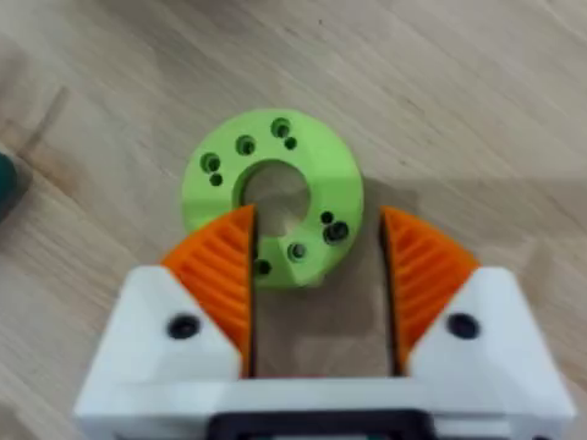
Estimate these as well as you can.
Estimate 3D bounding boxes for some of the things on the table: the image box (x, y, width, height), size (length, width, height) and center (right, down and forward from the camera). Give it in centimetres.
1. green ring disc: [182, 109, 181, 179], [8.6, 7.9, 2.0], [-0.7, -1.3, 22.4] cm

